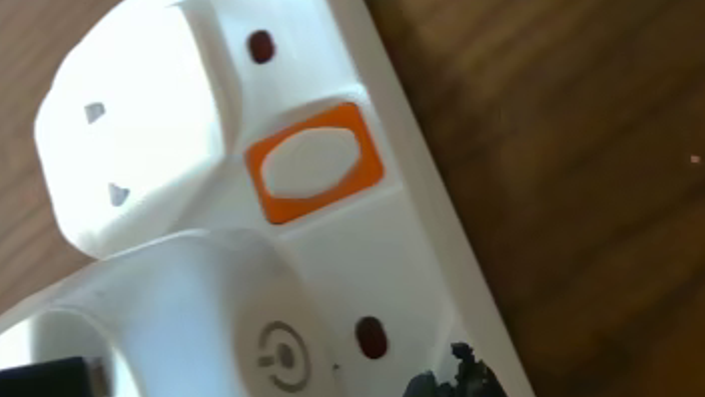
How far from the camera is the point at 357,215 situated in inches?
4.27

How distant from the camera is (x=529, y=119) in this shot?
0.117 meters

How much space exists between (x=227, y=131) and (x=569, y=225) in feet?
0.204

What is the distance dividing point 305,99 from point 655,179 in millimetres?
61

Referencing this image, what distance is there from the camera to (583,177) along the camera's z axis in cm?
11.1

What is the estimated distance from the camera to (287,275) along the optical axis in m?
0.095

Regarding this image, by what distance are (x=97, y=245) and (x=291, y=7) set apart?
0.192 ft

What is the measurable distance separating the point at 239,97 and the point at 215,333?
0.160ft

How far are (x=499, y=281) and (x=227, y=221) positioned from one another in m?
0.050

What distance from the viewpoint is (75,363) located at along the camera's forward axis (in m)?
0.081

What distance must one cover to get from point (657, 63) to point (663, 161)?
0.017m

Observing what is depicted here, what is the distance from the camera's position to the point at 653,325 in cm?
10.4

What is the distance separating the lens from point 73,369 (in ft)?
0.266

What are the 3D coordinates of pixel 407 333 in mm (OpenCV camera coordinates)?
(9, 21, 103)

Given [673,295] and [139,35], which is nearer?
[673,295]

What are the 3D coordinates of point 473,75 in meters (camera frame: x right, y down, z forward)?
(0.024, -0.024, 0.123)

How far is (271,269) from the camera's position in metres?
0.092

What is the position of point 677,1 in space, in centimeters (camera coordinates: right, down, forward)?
(5.5, -3.4, 10.4)

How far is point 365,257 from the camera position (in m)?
0.107

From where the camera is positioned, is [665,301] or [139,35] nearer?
[665,301]
